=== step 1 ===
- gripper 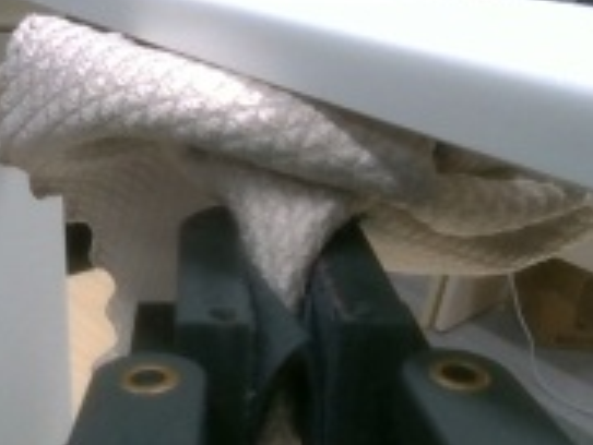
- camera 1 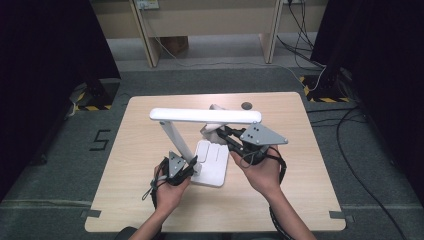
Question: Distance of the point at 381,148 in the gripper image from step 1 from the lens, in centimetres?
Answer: 8.9 cm

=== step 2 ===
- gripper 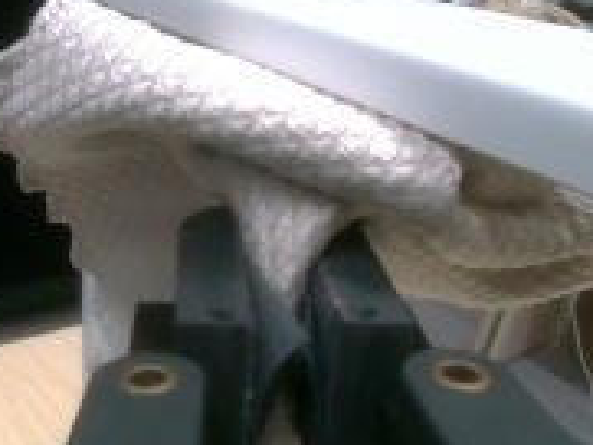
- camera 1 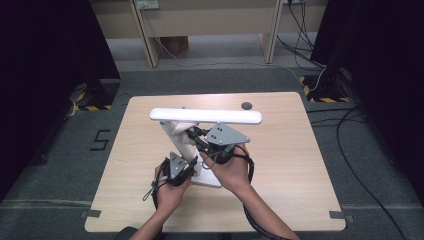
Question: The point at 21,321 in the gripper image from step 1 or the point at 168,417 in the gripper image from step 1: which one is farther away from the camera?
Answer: The point at 21,321 in the gripper image from step 1

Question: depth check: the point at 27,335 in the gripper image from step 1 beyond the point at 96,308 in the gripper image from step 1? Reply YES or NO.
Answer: NO

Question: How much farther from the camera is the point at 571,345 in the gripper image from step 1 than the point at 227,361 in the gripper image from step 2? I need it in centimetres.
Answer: 192.4 cm

